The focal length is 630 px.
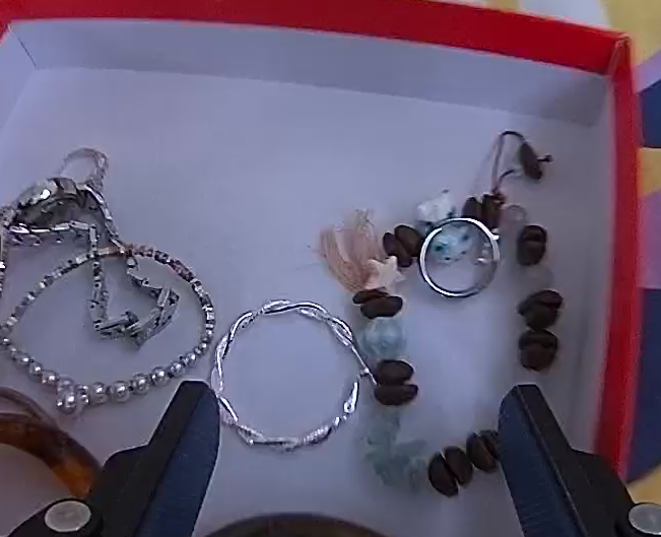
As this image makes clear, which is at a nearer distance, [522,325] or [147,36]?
[522,325]

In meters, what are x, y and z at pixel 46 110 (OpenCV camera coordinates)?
(-0.101, -0.055, 0.200)

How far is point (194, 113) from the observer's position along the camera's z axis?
0.620ft

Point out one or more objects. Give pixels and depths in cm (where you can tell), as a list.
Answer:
- dark bead bracelet [535, 318]
- dark bangle [312, 526]
- red box [302, 4]: 16.0 cm

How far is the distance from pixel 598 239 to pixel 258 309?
0.087 meters

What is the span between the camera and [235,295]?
16.5 cm

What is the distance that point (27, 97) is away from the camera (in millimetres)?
204

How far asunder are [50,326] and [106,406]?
31mm

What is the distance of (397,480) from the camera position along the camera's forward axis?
0.141 metres

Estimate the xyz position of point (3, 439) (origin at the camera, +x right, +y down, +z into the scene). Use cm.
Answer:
(-8.7, 4.6, 14.7)

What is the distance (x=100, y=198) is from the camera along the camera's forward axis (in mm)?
180

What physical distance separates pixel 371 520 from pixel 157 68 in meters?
0.152

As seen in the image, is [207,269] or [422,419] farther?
[207,269]

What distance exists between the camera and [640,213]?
0.398ft

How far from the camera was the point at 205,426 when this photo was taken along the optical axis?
105 mm

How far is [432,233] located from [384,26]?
0.188ft

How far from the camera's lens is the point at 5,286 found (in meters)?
0.175
